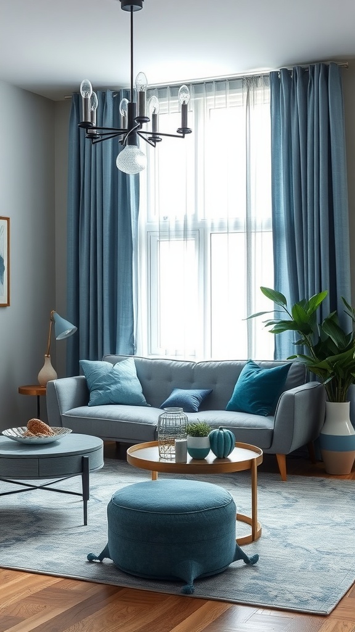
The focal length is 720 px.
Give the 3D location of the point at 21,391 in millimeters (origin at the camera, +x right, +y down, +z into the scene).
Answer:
(-1257, 610, 5840)

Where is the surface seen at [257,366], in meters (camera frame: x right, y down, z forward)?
(0.59, 0.37, 5.29)

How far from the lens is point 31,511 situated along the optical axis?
406cm

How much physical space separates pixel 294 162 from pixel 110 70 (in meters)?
1.60

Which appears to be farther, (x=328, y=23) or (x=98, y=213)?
(x=98, y=213)

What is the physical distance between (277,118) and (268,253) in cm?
103

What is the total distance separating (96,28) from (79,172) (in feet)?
5.78

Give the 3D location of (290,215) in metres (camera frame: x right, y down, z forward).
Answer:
(0.86, -0.77, 5.51)

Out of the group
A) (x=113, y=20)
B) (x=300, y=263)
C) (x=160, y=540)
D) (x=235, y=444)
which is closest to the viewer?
(x=160, y=540)

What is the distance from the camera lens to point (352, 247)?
5.45 metres

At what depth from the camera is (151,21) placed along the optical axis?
455 centimetres

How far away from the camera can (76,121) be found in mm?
6262

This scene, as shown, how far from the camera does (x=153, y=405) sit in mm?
5648

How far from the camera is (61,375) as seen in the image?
21.5 ft

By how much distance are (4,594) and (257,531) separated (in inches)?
49.9

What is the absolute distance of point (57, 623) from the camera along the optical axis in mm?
2627

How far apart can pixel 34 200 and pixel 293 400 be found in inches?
117

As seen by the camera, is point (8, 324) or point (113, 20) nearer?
point (113, 20)

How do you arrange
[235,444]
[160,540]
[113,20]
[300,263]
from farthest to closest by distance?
1. [300,263]
2. [113,20]
3. [235,444]
4. [160,540]

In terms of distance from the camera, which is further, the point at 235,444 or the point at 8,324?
the point at 8,324

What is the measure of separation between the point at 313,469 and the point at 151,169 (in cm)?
279

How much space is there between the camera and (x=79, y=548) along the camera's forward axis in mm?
3396

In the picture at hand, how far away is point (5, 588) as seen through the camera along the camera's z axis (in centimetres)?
296
